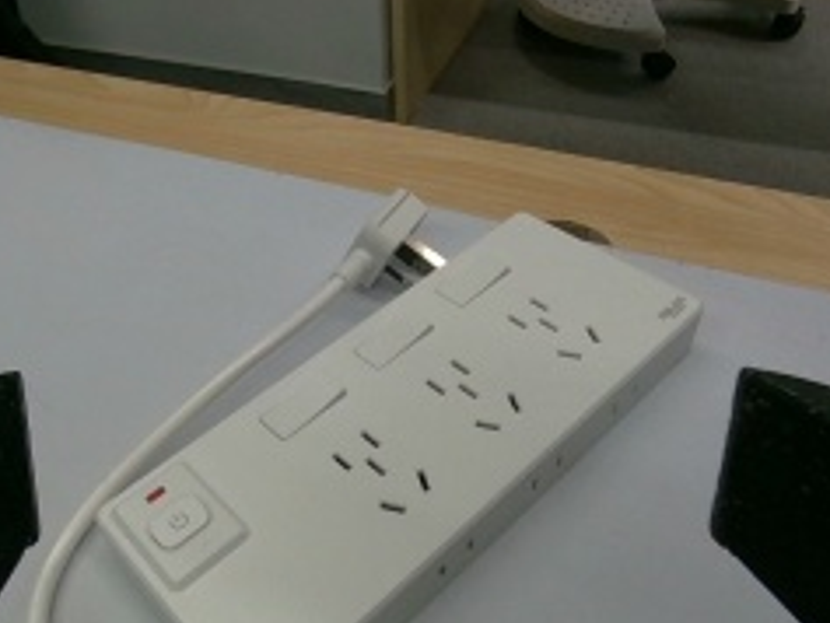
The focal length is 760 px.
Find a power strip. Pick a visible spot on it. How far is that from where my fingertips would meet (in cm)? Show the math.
Where the fingertips would meet: pixel (367, 393), depth ≈ 11.2 cm
Power strip: pixel (443, 439), depth ≈ 24.8 cm
Ahead = object depth − fingertip depth = 24.8 − 11.2 = 13.6 cm
Right of the fingertips ≈ 3.5 cm
Down from the fingertips ≈ 2.3 cm
Distance = √(ahead² + right² + down²) = √(13.6² + 3.5² + 2.3²) = 14.2 cm
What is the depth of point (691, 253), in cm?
36.2
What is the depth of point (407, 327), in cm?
28.3
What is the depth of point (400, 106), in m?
1.553
